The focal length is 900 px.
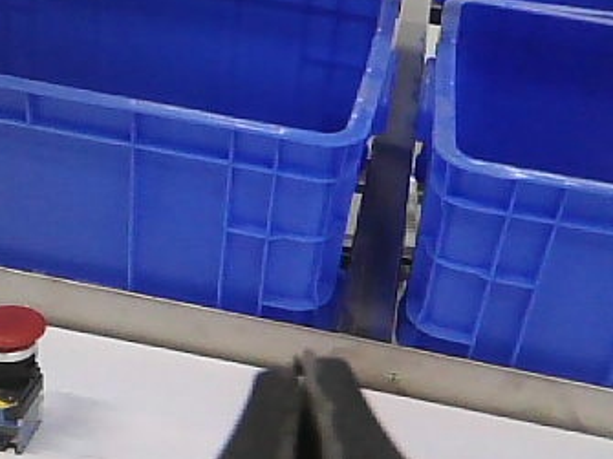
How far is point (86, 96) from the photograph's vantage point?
556mm

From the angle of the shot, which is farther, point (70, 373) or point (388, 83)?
point (388, 83)

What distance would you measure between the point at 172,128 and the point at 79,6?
0.35 meters

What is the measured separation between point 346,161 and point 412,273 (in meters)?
0.11

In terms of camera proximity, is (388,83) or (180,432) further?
(388,83)

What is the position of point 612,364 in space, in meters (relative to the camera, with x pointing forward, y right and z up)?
(0.596, 0.198, -0.087)

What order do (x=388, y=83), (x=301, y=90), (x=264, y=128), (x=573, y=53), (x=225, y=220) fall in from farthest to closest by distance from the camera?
(x=301, y=90)
(x=573, y=53)
(x=388, y=83)
(x=225, y=220)
(x=264, y=128)

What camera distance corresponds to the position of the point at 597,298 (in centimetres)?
57.1

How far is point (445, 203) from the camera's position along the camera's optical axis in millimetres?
556

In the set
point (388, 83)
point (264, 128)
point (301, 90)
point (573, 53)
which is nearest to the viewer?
point (264, 128)

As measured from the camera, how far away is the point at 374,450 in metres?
0.09

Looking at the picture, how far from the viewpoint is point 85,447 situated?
52.9cm

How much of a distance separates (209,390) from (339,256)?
0.13 m

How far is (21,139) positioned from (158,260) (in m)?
0.12

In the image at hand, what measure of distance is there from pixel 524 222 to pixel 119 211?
0.861 ft

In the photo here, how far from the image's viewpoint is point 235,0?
2.708 feet

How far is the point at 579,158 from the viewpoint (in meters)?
0.84

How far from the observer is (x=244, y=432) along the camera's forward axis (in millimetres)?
96

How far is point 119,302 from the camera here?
62.7 centimetres

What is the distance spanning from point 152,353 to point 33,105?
0.610ft

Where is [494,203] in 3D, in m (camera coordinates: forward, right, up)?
(0.546, 0.114, 0.016)

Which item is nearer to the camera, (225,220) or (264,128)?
(264,128)

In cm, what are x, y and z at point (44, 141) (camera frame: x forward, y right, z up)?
(57.9, -17.0, 5.7)
